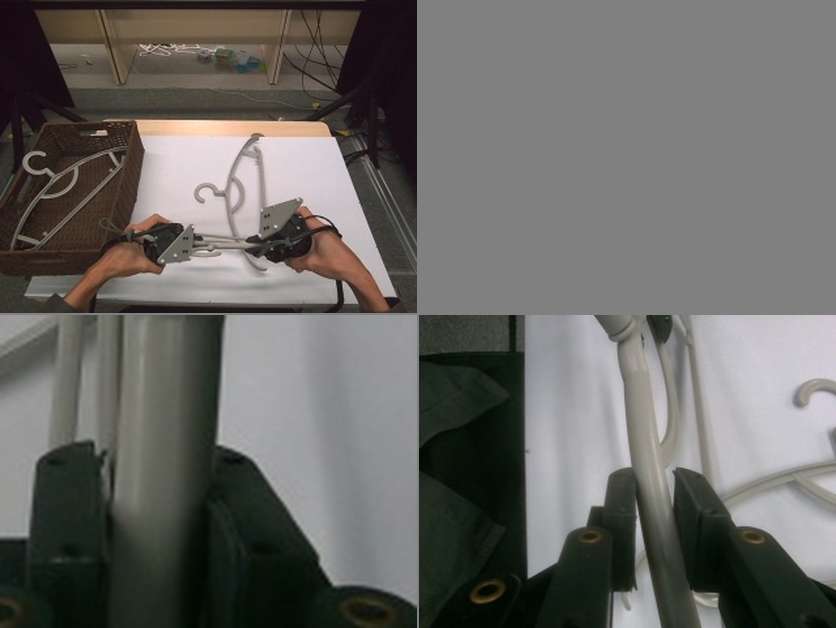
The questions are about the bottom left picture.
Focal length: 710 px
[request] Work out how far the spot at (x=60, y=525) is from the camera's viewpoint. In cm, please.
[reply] Approximately 8.4 cm.
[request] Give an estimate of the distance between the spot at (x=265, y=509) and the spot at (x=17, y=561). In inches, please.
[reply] Approximately 1.3 in.
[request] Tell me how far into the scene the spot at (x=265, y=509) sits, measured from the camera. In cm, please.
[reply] Approximately 9.1 cm.
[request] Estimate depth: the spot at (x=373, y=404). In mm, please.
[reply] Approximately 195 mm.
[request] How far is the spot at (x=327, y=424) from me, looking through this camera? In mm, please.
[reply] Approximately 196 mm.
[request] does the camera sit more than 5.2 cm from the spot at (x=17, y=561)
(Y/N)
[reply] Y.
